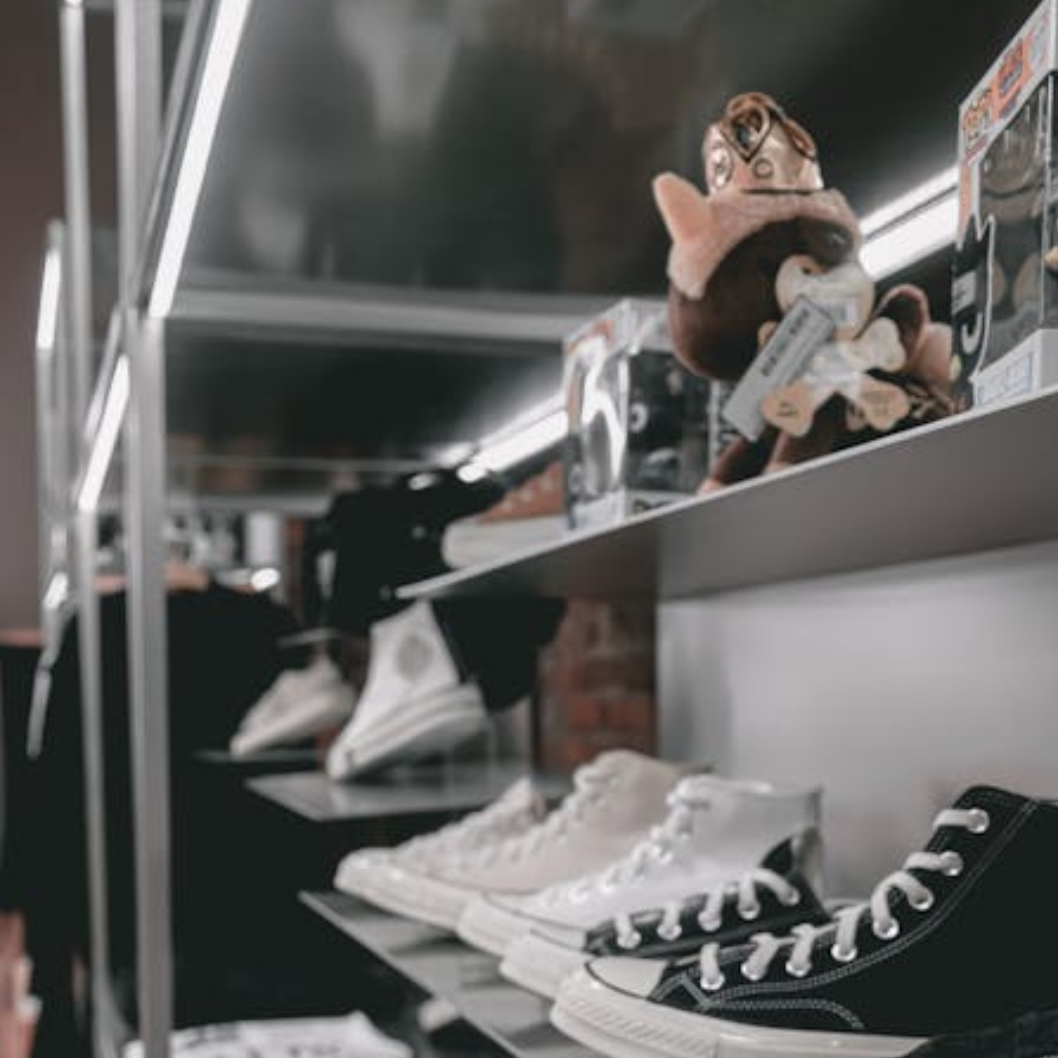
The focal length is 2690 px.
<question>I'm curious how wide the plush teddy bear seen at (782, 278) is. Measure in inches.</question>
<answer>approx. 4 in</answer>
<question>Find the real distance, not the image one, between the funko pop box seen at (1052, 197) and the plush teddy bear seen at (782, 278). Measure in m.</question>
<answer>approx. 0.27 m</answer>
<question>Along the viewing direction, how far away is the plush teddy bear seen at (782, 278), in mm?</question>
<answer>approx. 1325 mm</answer>
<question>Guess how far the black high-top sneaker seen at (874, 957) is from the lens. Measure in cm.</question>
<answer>approx. 113 cm</answer>
